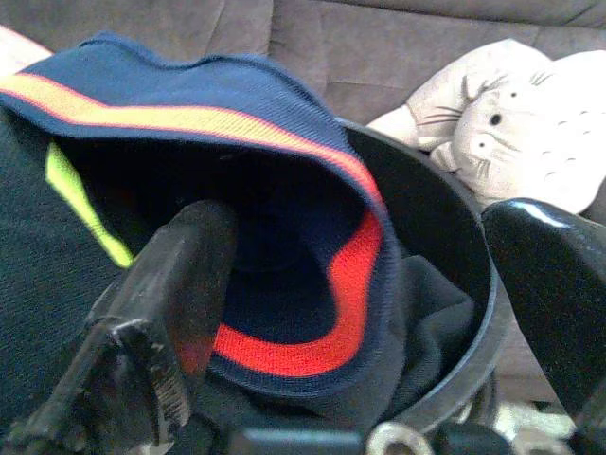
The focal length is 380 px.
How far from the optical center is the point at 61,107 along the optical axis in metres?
0.102

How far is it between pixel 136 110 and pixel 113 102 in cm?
1.5

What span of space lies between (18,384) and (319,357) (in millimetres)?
72

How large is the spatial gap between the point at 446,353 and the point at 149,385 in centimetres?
15.9

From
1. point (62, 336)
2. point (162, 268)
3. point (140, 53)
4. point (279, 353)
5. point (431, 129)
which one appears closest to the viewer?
point (162, 268)

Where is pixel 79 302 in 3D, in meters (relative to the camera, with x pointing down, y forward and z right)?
(0.018, 0.090, -0.053)

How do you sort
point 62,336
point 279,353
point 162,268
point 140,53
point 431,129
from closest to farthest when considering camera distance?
1. point 162,268
2. point 62,336
3. point 279,353
4. point 140,53
5. point 431,129

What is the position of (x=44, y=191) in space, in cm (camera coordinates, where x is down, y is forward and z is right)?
(-0.9, 9.9, -6.8)

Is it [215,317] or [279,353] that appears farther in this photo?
[279,353]

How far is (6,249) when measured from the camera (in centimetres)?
9.1

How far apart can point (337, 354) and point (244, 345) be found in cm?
2.7

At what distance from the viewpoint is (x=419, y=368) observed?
0.173m

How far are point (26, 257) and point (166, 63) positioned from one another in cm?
9.4

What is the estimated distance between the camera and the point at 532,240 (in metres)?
0.082

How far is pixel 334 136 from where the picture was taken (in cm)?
10.3

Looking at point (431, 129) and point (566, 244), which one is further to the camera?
point (431, 129)

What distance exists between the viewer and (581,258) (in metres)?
0.068

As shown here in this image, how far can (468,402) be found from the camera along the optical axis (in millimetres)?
153

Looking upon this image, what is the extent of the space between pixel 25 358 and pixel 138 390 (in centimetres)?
4.5

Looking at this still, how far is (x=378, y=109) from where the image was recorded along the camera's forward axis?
84.5 cm

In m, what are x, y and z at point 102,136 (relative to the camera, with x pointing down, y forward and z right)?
(-0.021, 0.092, -0.049)

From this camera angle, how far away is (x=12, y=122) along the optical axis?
3.92 inches
